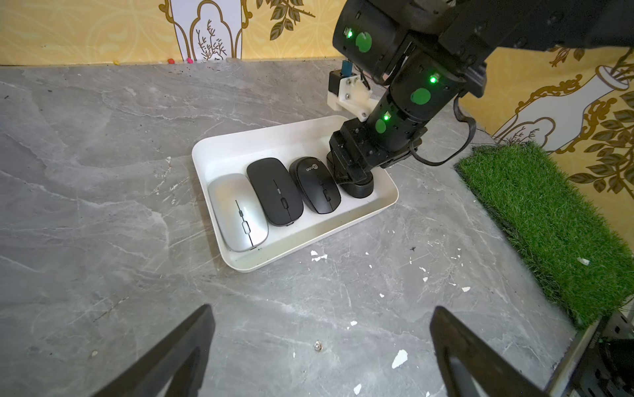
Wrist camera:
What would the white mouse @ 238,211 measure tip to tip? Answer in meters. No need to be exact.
0.11 m
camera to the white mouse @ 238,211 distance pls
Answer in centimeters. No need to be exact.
29 cm
